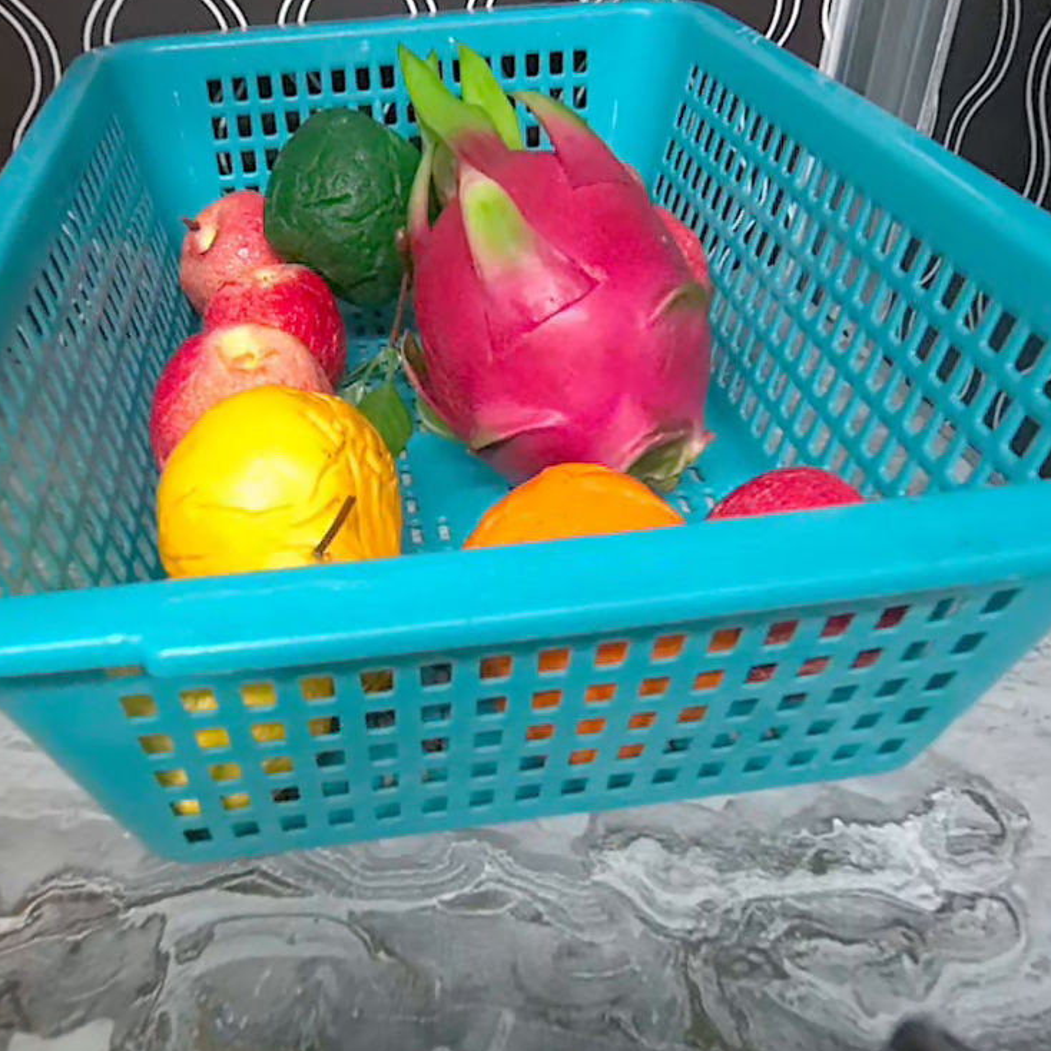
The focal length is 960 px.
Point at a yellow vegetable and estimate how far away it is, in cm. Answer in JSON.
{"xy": [281, 483], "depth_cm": 23.7}
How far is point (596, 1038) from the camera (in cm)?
19.4
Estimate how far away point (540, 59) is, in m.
0.41
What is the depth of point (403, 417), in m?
0.35
